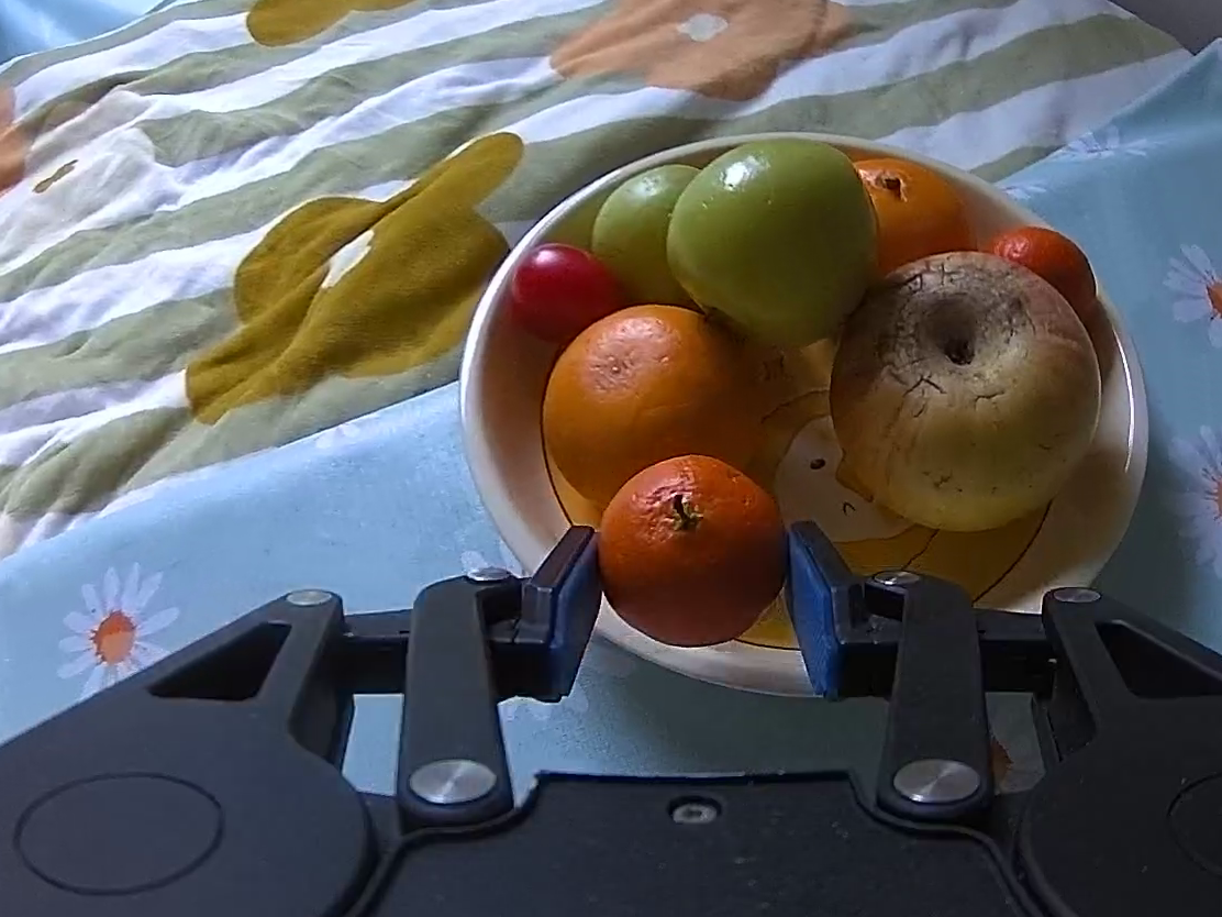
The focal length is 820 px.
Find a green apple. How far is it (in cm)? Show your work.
Location: (771, 240)
Endpoints: (690, 183), (867, 285)
Apparent size = √((867 - 690)² + (285 - 183)²) = 204 px
Actual size ≈ 5.2 cm
Distance = focal length × actual size / apparent size = 820 × 5.2 / 204 = 20.9 cm
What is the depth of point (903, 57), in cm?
71.7
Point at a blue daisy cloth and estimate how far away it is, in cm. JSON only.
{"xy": [1217, 151], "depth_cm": 35.1}
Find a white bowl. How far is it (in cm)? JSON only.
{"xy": [1052, 552], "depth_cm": 19.5}
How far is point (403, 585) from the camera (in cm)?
22.7
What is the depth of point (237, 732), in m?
0.06
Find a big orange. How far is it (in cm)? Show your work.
Location: (655, 384)
Endpoints: (543, 427), (756, 366)
Apparent size = √((756 - 543)² + (427 - 366)²) = 222 px
Actual size ≈ 5.8 cm
Distance = focal length × actual size / apparent size = 820 × 5.8 / 222 = 21.4 cm
